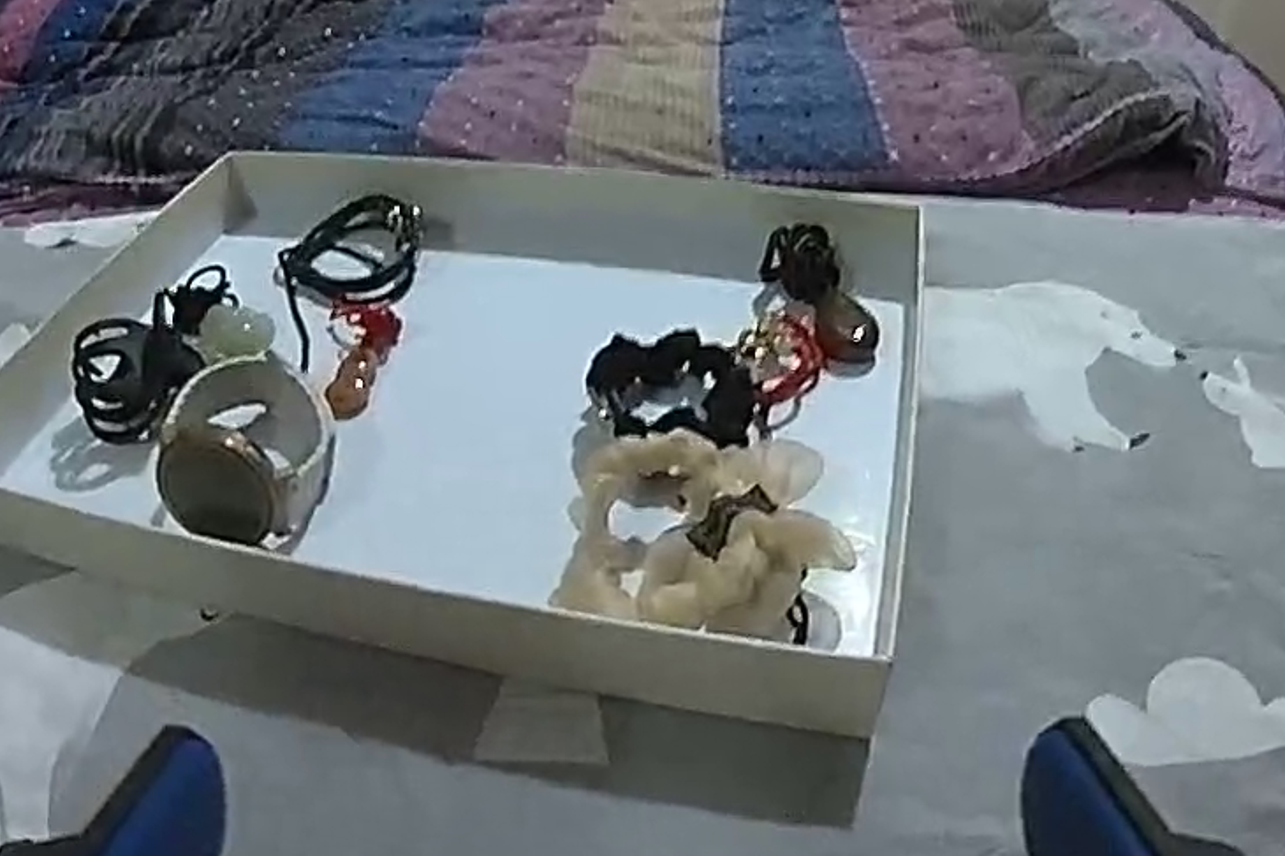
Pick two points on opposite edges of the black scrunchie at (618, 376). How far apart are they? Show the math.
True size ≈ 5.9 cm
Edges: (587, 376), (758, 394)
Size in pixels = √((758 − 587)² + (394 − 376)²) = 172 px
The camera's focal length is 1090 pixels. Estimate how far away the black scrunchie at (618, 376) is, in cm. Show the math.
Depth = focal length × true size / size in pixels = 1090 × 5.9 / 172 = 37.4 cm
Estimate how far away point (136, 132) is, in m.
1.184
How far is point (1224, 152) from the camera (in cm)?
102.0
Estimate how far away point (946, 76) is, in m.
1.146
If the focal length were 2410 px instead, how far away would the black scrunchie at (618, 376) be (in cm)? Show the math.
Depth = focal length × true size / size in pixels = 2410 × 5.9 / 172 = 82.7 cm
